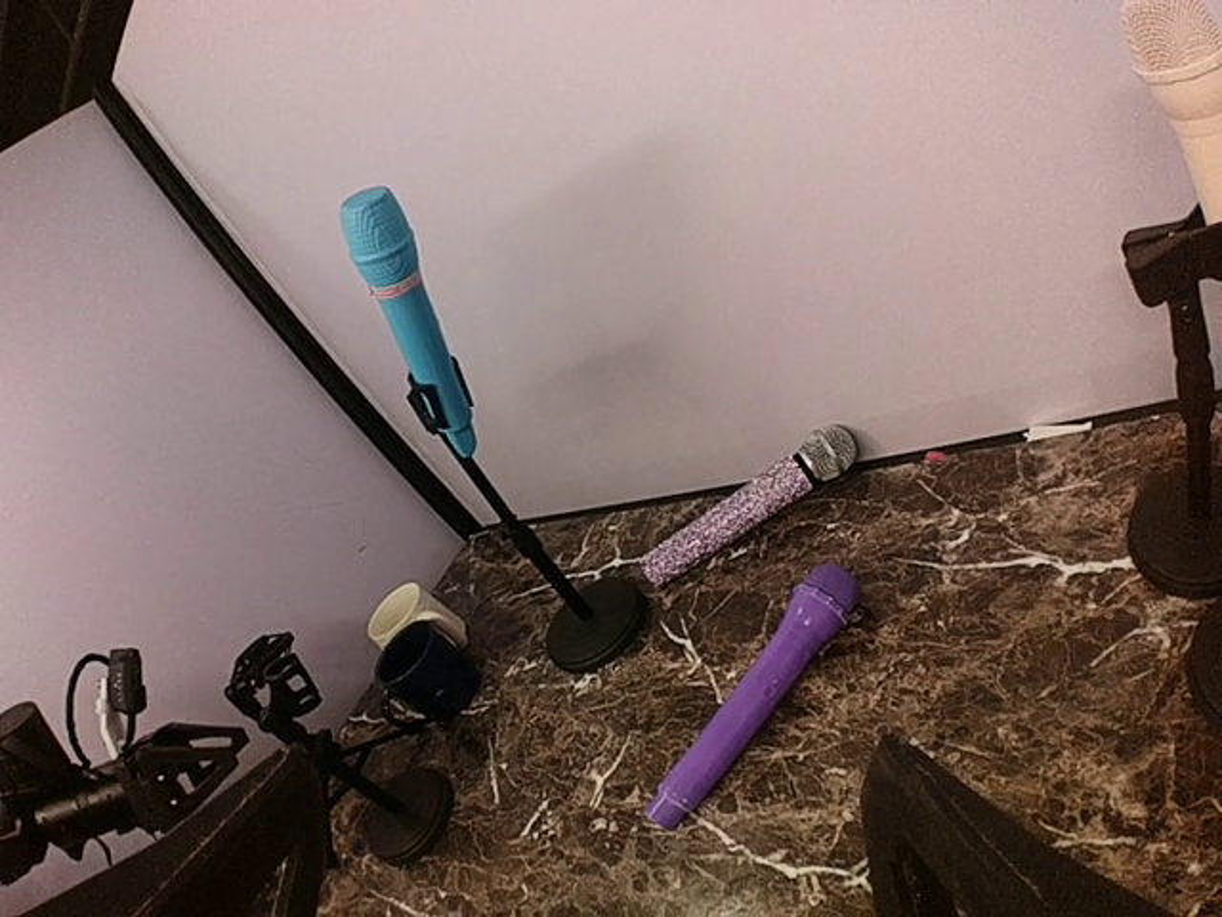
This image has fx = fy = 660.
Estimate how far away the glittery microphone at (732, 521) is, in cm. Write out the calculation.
True size ≈ 23.9 cm
Edge pixels: (649, 582), (850, 436)
Apparent size = √((850 - 649)² + (582 - 436)²) = 248 px
Distance = focal length · true size / apparent size = 660 · 23.9 / 248 = 63.6 cm
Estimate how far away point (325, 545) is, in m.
0.893
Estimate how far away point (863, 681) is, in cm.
42.3
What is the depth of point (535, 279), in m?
0.650
